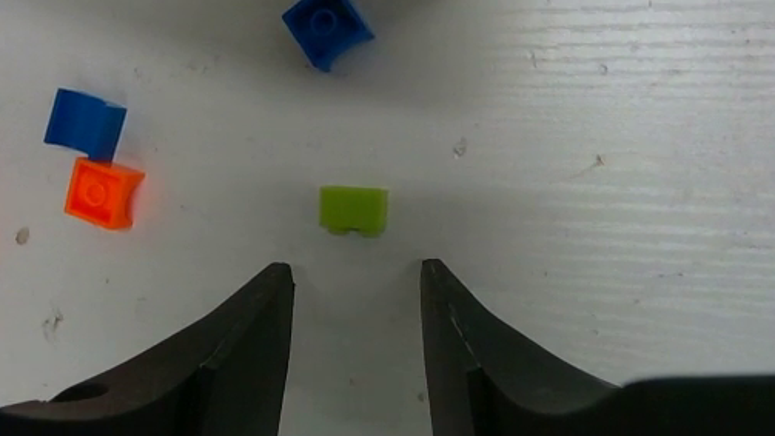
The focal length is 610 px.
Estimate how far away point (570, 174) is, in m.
0.146
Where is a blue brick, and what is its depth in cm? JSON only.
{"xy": [324, 22], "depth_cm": 14.8}
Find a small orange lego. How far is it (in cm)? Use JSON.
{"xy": [102, 187], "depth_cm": 16.1}
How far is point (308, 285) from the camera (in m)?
0.161
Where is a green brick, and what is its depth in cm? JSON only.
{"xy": [348, 210], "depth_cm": 15.2}
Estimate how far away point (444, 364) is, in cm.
9.4
